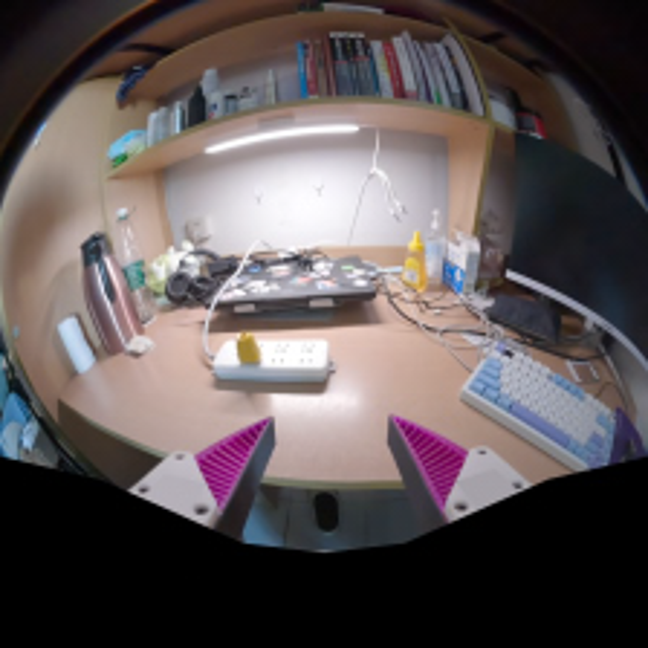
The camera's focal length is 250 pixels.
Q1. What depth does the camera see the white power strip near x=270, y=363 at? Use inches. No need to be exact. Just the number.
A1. 14

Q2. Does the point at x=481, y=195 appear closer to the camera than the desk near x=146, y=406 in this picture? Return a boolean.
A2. false

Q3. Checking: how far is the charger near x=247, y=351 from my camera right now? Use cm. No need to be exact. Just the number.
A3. 35

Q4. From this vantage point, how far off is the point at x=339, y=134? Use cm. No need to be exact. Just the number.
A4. 68

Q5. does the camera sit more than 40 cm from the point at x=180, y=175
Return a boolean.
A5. true

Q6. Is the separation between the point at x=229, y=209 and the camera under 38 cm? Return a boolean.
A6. false

